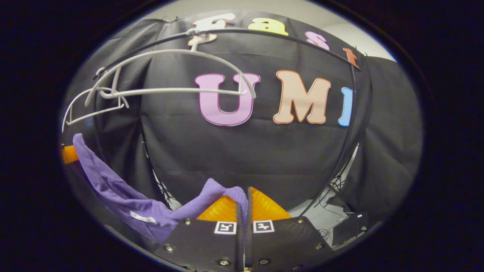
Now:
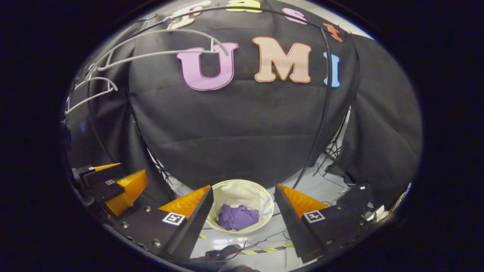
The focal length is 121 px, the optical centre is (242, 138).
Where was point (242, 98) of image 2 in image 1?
[257, 137]
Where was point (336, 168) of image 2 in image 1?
[337, 199]
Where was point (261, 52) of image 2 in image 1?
[283, 89]
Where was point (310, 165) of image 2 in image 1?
[312, 197]
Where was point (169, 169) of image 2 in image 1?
[171, 191]
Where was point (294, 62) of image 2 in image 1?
[313, 101]
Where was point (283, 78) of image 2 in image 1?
[300, 119]
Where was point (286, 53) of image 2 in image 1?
[306, 90]
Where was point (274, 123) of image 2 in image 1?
[285, 163]
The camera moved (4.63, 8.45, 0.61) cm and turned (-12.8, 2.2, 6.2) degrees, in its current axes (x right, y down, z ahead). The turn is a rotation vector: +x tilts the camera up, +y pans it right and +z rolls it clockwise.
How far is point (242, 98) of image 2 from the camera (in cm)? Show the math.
In image 1: (257, 137)
Lens distortion: too large to triangulate
Depth ~ 58.2 cm
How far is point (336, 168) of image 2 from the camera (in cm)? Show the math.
In image 1: (337, 199)
Lens distortion: too large to triangulate
Depth ~ 110.2 cm
